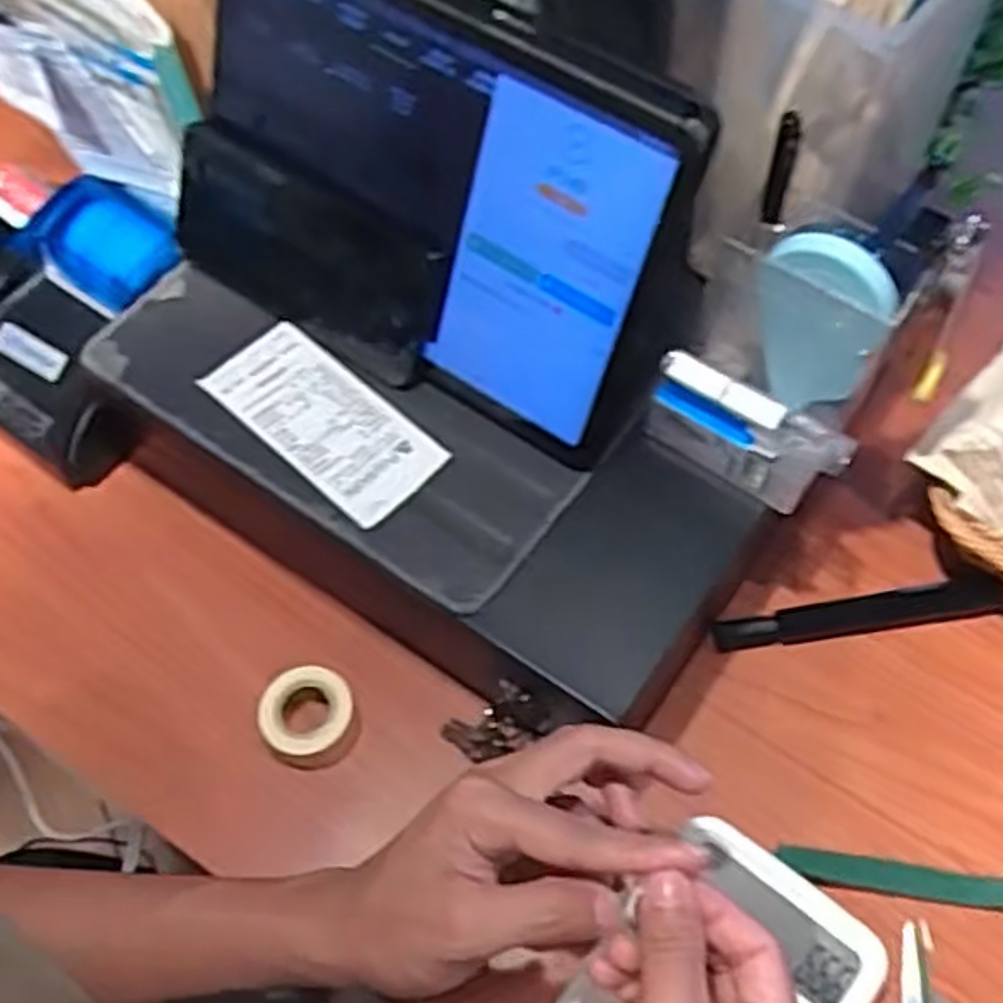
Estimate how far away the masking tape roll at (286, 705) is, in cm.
51.3
